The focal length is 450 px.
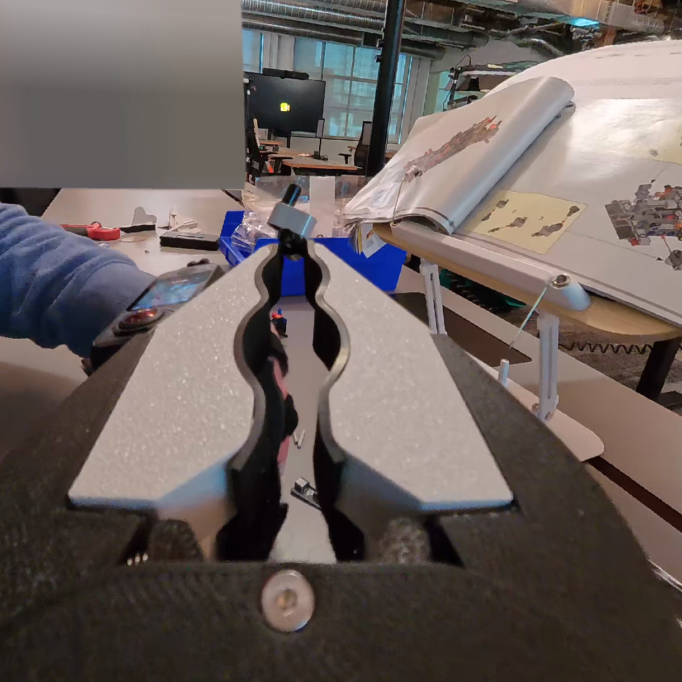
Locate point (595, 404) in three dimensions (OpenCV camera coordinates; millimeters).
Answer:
(280, 62, 554)

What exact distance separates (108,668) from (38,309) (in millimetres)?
406

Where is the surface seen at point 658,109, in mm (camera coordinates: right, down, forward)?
(265, -200, 390)

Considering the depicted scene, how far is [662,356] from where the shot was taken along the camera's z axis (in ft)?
6.445

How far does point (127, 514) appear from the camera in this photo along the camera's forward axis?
0.062 meters

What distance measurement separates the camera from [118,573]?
2.07 inches

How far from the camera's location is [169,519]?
0.063m

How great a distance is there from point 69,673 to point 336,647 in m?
0.026

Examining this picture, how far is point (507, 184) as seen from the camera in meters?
0.434

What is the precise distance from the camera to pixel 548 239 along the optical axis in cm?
37.7

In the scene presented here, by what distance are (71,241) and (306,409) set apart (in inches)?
10.99

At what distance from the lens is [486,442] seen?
0.078 meters

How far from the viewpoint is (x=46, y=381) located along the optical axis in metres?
0.445

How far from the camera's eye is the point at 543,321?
395mm

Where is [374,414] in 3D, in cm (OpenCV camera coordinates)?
(0.5, 1.1, 8.0)
